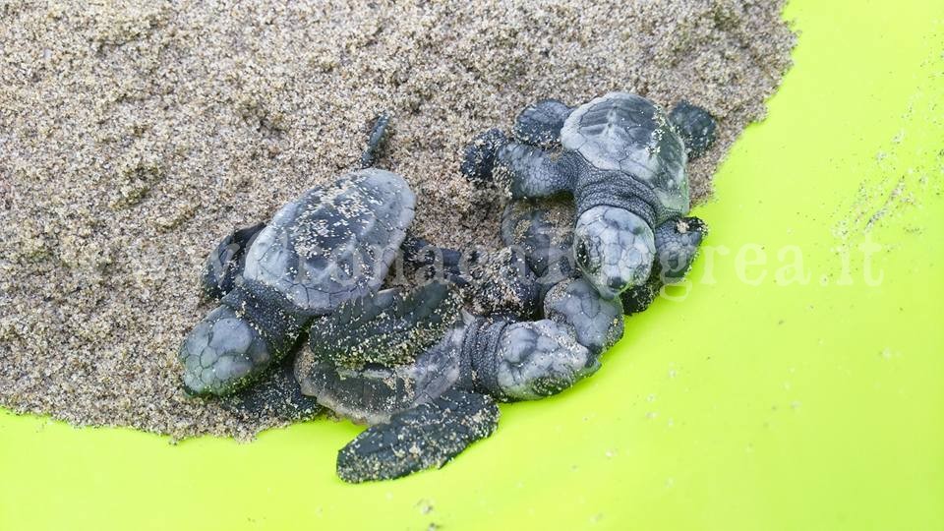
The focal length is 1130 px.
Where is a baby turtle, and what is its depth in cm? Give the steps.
Location: (431, 379)
Edge pixels: (304, 393), (590, 352)
Apparent span = sqrt((590 - 304)**2 + (393 - 352)**2) = 289 px
Actual span ~ 6.0 cm
Depth = focal length * actual span / apparent span = 1130 * 6.0 / 289 = 23.5 cm
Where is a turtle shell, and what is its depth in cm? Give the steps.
Location: (333, 241)
Edge pixels: (265, 286), (410, 190)
Apparent span = sqrt((410 - 265)**2 + (286 - 190)**2) = 174 px
Actual span ~ 3.9 cm
Depth = focal length * actual span / apparent span = 1130 * 3.9 / 174 = 25.3 cm
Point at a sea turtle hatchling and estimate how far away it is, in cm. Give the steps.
Location: (294, 275)
Edge pixels: (184, 378), (400, 177)
Apparent span = sqrt((400 - 184)**2 + (378 - 177)**2) = 295 px
Actual span ~ 6.5 cm
Depth = focal length * actual span / apparent span = 1130 * 6.5 / 295 = 24.9 cm
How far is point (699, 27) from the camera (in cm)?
28.7
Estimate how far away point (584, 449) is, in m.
0.215
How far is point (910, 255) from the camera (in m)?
0.221
